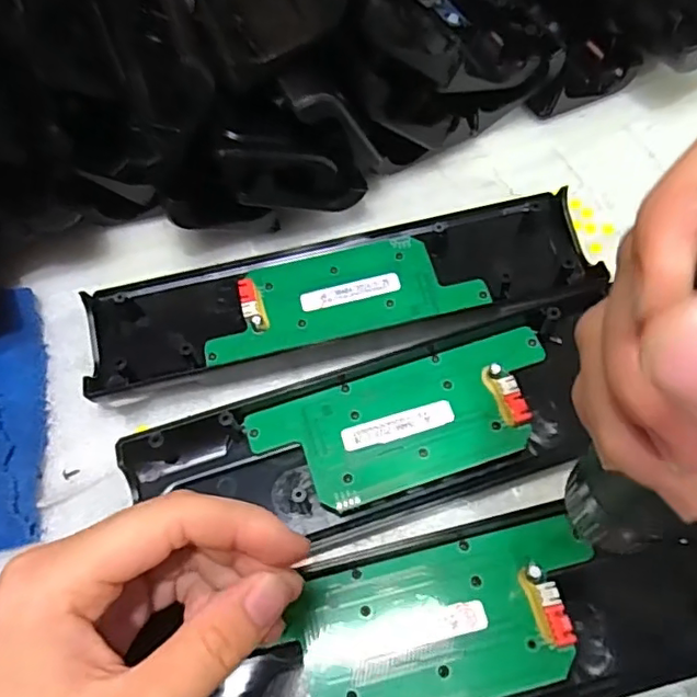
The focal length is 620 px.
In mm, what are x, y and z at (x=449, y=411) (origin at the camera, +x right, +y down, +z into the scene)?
(44, 28, 271)

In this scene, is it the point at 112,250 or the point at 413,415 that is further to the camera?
the point at 112,250

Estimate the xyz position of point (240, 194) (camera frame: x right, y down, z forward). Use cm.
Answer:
(-5.2, -7.4, 29.8)

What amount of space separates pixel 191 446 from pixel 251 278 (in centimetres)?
8.8

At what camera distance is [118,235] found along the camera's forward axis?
1.133ft

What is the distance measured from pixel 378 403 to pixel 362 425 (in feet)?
0.043

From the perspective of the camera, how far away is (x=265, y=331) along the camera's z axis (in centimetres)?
29.7

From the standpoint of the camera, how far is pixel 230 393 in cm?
29.6

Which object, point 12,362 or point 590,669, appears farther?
point 12,362

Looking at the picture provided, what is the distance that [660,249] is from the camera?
106 millimetres

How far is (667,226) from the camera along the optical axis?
0.346ft

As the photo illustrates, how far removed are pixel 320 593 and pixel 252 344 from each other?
116 millimetres

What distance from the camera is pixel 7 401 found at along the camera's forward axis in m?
0.294

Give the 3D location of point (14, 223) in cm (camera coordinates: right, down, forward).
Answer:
(-16.0, -6.0, 29.6)

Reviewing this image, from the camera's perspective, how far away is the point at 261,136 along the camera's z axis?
29.9cm

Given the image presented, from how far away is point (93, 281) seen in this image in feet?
1.077

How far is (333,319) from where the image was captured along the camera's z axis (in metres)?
0.299

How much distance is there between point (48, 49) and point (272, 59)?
0.116 metres

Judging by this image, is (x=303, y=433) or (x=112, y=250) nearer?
(x=303, y=433)

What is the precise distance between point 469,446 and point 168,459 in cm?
13.1

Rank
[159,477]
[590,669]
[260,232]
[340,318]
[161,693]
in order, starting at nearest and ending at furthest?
[161,693] → [590,669] → [159,477] → [340,318] → [260,232]

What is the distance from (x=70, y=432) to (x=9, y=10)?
0.204 meters

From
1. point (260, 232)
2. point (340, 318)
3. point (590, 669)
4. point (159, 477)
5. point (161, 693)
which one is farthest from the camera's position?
point (260, 232)
